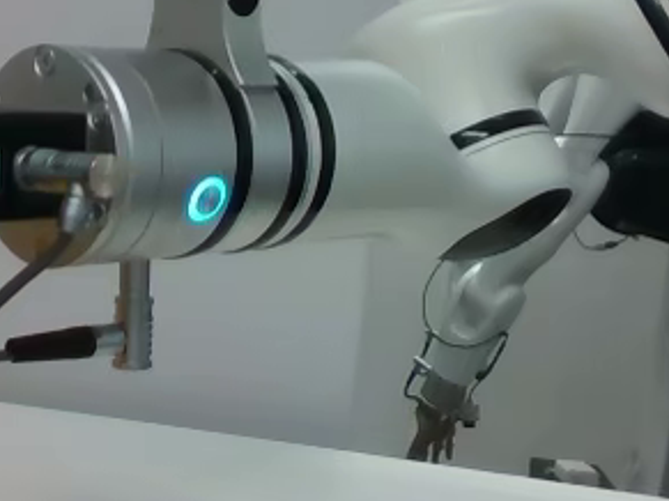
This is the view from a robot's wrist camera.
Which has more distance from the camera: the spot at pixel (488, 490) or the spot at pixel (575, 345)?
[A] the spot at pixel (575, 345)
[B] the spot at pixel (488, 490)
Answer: A
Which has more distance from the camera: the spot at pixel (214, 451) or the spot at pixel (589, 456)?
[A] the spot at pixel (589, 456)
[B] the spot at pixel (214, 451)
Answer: A
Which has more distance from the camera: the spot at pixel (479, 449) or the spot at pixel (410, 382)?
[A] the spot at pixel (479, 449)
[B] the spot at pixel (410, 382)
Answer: A
